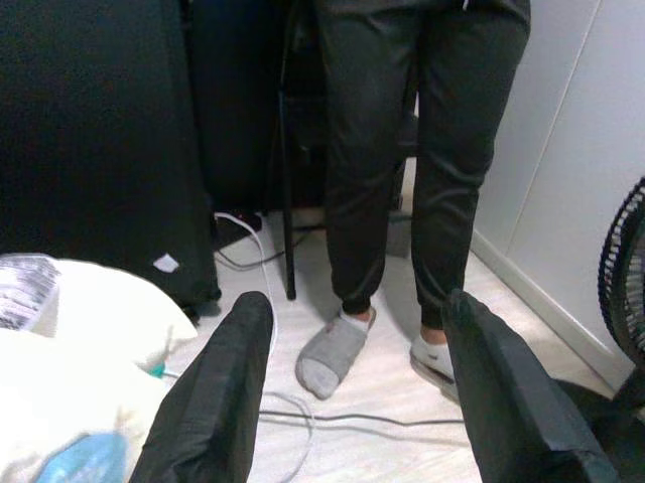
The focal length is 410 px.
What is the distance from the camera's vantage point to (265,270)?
3.823 feet

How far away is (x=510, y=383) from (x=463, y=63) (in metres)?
0.691

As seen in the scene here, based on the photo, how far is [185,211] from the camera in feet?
2.670

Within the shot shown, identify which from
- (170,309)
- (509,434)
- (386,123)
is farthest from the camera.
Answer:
(386,123)

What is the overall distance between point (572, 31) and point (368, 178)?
0.629m

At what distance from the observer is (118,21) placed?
60.8 centimetres

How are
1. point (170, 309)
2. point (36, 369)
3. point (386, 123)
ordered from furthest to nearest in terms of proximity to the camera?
point (386, 123) → point (170, 309) → point (36, 369)

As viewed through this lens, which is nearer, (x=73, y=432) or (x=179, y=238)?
(x=73, y=432)

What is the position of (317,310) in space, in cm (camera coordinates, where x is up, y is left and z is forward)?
(-18.2, 1.2, 105.2)

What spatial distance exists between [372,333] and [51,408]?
0.822 m

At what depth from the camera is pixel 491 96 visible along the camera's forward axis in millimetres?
683

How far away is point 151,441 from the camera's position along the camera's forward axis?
0.203 ft

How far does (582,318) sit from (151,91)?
1.046 metres

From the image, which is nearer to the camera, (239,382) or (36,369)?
(239,382)

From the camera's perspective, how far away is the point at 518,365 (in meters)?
0.074

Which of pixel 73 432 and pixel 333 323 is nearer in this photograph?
pixel 73 432

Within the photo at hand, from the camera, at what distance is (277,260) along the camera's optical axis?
3.950ft

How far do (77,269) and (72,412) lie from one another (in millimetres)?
140

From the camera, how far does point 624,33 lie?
0.807 metres

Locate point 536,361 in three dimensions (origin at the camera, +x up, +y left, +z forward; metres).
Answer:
(-0.023, -0.040, 0.076)

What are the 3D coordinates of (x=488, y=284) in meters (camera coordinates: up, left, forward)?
(-0.133, -0.485, 1.205)

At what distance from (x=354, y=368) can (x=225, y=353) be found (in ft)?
2.890

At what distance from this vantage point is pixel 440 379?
0.870 metres
